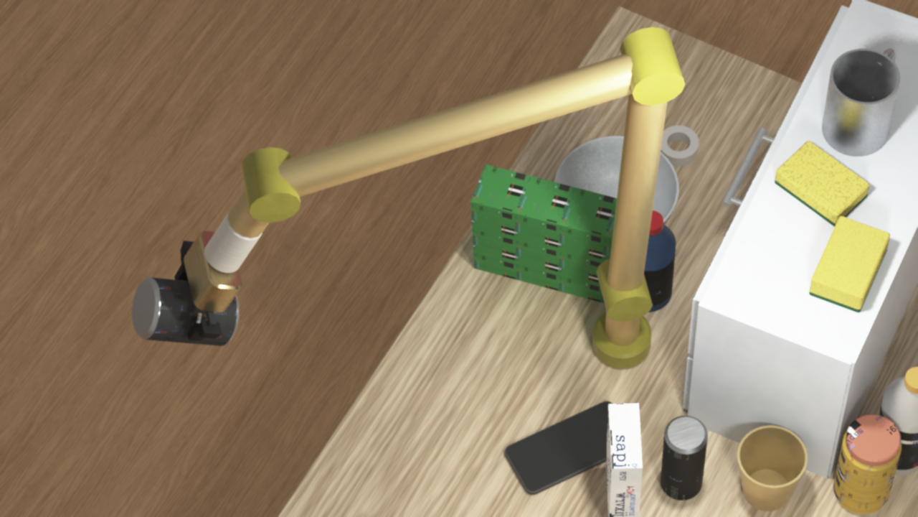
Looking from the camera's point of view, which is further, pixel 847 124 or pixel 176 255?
pixel 176 255

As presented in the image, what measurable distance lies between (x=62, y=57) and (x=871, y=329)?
2.121m

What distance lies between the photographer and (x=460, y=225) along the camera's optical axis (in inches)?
165.92

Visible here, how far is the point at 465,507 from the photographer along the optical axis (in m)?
2.989

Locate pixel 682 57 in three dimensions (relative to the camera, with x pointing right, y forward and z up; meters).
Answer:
(0.316, 3.354, 0.285)

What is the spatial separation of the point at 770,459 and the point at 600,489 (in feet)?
0.712

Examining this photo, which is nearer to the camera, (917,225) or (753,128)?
(917,225)

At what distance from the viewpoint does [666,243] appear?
9.931 ft

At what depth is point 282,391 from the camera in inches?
159.28

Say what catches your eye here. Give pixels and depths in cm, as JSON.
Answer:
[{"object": "phone", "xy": [561, 449], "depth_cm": 301.8}, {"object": "sponge", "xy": [821, 183], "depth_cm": 285.1}]

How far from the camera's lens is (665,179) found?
3203 millimetres

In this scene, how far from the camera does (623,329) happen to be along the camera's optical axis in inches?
119.21

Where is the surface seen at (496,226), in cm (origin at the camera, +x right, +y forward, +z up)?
(4.9, 307.0, 4.1)

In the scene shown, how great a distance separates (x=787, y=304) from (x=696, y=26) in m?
1.709

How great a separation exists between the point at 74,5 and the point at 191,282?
6.093ft

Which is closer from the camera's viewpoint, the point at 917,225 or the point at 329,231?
the point at 917,225

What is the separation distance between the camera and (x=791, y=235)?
112.04 inches

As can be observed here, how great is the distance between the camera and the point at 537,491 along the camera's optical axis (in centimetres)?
298.9
